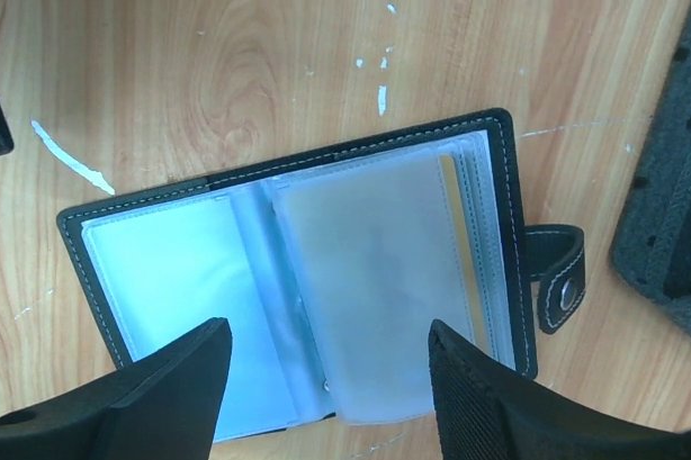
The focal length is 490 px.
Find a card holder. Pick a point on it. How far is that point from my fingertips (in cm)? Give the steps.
Where the fingertips would meet: pixel (324, 330), depth ≈ 14.9 cm
Card holder: pixel (346, 242), depth ≈ 15.6 cm
Forward = object depth - fingertip depth = 15.6 - 14.9 = 0.7 cm
Right of the fingertips ≈ 0.7 cm
Down from the fingertips ≈ -2.7 cm
Straight-line distance = √(forward² + right² + down²) = √(0.7² + 0.7² + (-2.7)²) = 2.9 cm
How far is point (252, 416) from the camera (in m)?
0.187
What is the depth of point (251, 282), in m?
0.168
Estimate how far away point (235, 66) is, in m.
0.153
